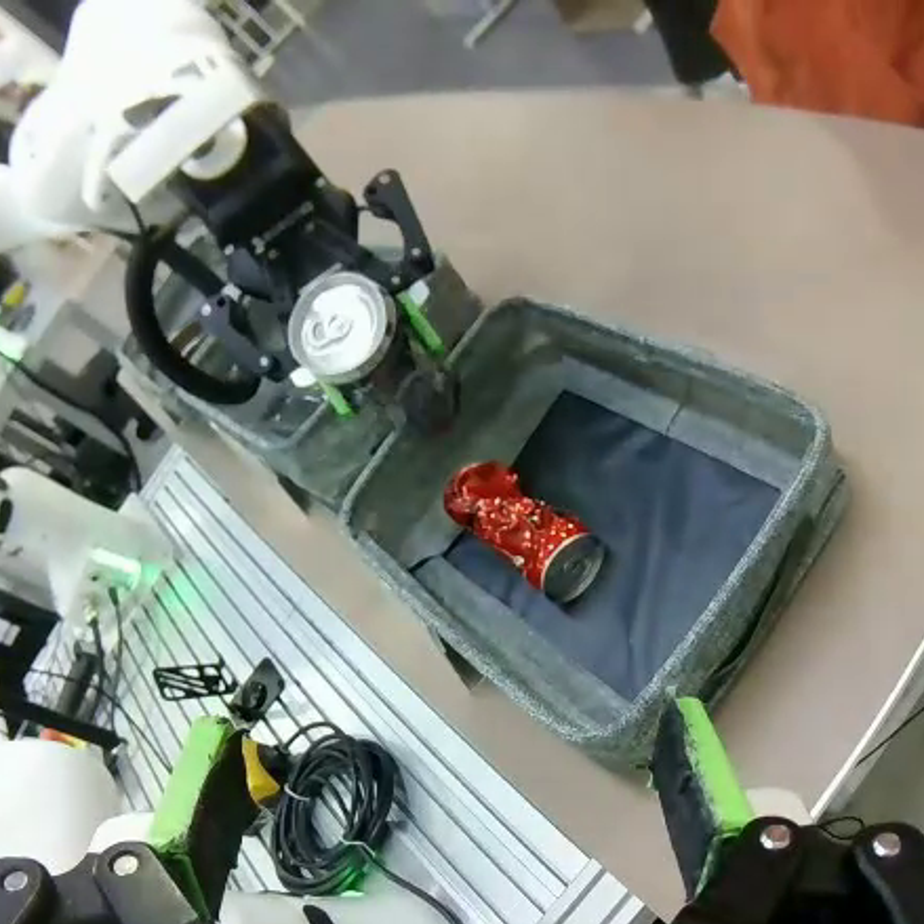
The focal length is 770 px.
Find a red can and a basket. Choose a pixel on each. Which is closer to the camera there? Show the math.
Red can: at (523, 529), depth: about 49.7 cm
Basket: at (765, 432), depth: about 44.0 cm
Comparison: 44.0 < 49.7
Closer to the camera: basket
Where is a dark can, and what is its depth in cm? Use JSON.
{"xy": [346, 320], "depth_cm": 37.4}
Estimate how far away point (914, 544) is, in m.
0.38
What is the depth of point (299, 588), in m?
0.90
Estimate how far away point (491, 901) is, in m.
0.58
